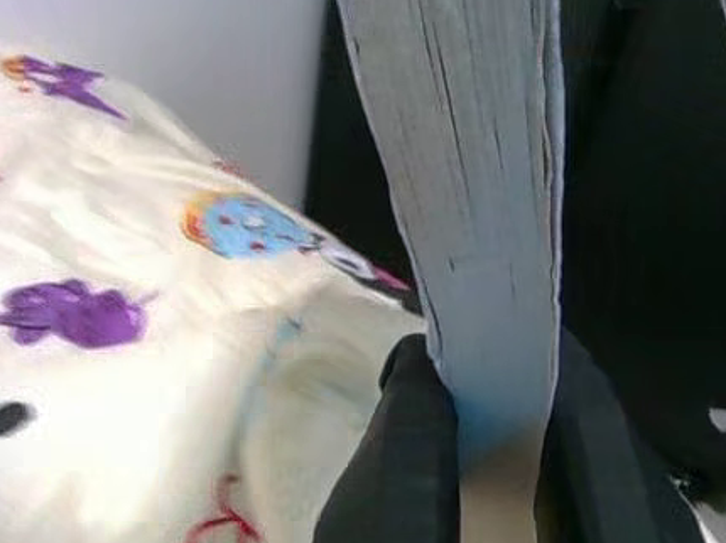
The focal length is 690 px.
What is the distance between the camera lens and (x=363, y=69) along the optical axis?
2.62 inches

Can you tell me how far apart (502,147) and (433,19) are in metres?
0.013

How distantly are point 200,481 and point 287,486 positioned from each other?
1.68 inches

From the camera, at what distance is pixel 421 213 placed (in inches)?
2.72

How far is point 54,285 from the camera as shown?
1.719ft

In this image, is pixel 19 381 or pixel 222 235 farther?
pixel 222 235

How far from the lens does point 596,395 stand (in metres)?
0.074

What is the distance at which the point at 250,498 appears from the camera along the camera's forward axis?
345 mm

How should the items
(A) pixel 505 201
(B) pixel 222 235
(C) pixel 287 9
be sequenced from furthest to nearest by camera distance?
(C) pixel 287 9, (B) pixel 222 235, (A) pixel 505 201

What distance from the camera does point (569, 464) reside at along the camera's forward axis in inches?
2.63

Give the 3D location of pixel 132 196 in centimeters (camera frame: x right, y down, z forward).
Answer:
(-20.5, -6.7, 64.5)

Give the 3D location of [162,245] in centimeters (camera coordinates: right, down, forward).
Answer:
(-16.2, -2.1, 58.8)

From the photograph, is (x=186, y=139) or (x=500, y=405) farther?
(x=186, y=139)

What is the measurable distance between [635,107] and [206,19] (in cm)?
58.7

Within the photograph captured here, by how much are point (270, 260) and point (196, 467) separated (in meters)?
0.266

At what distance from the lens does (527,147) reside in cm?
6.3

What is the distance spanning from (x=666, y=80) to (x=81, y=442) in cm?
81.2

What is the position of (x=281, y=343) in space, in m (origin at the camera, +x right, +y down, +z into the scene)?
(-0.044, 0.040, 0.388)

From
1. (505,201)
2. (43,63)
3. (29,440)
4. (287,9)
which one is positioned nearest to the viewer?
(505,201)

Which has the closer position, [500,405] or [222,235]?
[500,405]

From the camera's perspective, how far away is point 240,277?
559 millimetres

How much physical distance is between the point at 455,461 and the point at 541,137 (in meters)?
0.033

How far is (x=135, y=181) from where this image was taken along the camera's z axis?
0.669 meters
